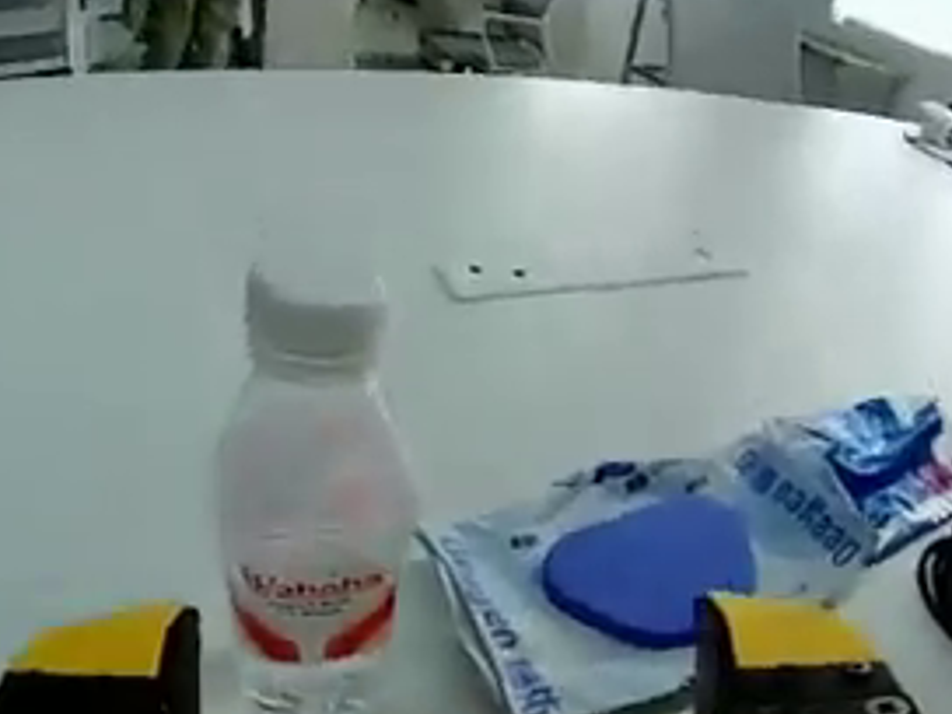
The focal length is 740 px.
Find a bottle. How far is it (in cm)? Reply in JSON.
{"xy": [313, 481], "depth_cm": 16.1}
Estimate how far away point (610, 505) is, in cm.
33.8
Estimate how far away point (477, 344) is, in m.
0.46
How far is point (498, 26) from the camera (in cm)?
311.4
